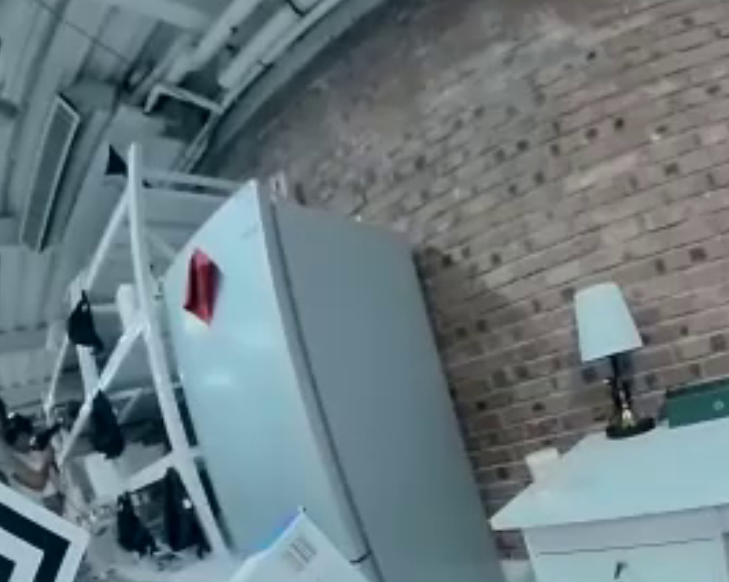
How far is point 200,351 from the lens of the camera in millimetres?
1212

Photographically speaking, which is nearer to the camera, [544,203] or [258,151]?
[544,203]

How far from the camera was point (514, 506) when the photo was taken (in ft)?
2.067

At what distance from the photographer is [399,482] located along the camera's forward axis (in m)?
1.021

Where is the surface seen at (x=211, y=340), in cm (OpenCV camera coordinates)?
(-41.1, 11.6, 116.6)

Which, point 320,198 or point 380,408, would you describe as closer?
point 380,408

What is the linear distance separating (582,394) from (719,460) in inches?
24.14

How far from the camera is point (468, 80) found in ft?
4.843

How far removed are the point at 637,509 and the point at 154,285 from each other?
155.5 centimetres

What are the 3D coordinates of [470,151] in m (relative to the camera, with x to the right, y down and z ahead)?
(0.337, -0.490, 1.438)

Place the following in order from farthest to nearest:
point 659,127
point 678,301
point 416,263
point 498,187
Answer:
1. point 416,263
2. point 498,187
3. point 659,127
4. point 678,301

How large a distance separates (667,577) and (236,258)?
114.0 cm

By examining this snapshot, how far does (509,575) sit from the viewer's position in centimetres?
115.5

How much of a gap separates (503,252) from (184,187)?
1.242m

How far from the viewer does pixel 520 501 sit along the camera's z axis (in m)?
0.646

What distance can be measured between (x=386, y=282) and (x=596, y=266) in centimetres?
63.2

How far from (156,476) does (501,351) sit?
1.206m

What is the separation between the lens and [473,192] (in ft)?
4.649

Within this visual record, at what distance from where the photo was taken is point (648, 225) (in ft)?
3.299

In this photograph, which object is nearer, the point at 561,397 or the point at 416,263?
the point at 561,397

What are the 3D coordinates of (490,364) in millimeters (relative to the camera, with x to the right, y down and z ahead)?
(401, 232, 1305)

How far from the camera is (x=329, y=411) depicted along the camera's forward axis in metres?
0.962

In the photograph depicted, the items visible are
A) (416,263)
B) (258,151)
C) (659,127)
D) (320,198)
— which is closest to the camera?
(659,127)
